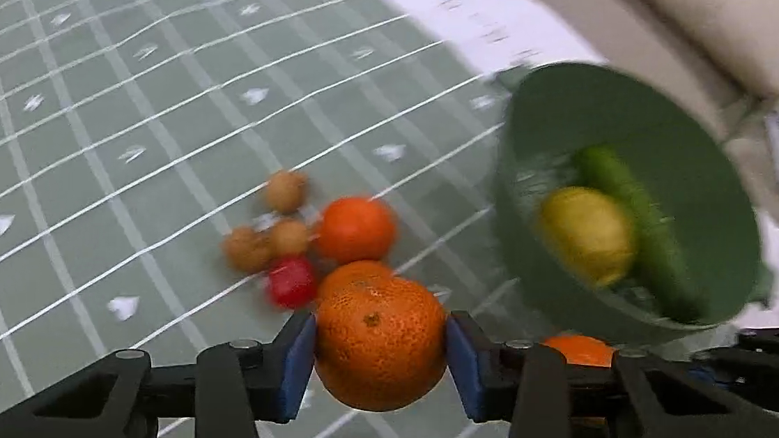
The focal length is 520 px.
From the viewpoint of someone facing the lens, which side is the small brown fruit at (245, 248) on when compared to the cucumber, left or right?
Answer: Right
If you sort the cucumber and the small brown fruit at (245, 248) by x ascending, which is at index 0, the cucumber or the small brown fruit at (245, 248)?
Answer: The small brown fruit
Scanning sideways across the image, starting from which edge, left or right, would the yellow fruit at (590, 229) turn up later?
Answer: Left
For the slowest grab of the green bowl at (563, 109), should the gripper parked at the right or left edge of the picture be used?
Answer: Left
